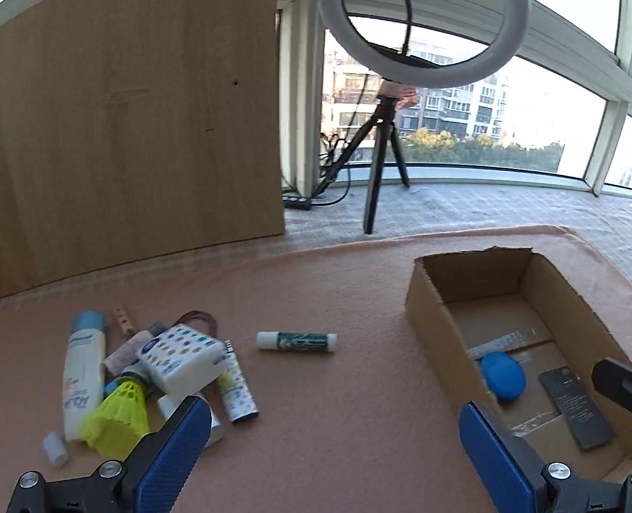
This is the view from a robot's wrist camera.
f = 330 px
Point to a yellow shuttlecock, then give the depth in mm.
(119, 412), 183 mm
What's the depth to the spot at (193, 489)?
approximately 180 mm
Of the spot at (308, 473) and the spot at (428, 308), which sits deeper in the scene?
the spot at (428, 308)
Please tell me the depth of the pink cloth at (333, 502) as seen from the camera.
approximately 178 mm
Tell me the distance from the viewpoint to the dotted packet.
approximately 222 mm
